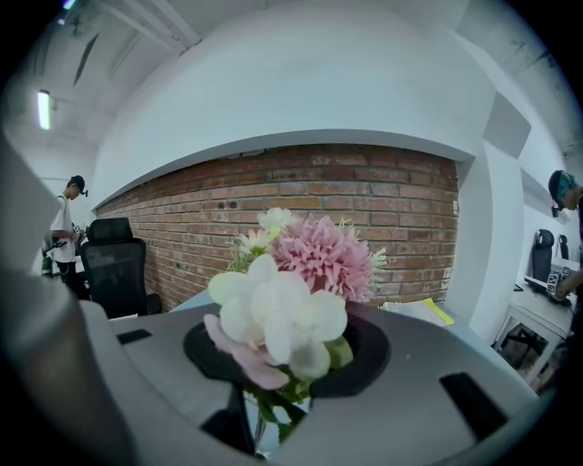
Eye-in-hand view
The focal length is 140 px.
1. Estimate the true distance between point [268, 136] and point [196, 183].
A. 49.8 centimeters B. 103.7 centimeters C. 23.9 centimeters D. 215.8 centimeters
A
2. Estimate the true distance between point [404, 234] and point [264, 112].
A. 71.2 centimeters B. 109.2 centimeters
A
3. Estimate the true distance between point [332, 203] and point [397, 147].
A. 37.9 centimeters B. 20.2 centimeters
A
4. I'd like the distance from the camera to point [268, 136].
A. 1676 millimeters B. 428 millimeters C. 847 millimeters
B
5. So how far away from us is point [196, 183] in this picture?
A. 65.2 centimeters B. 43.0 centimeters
A
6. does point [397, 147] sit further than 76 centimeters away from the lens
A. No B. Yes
A
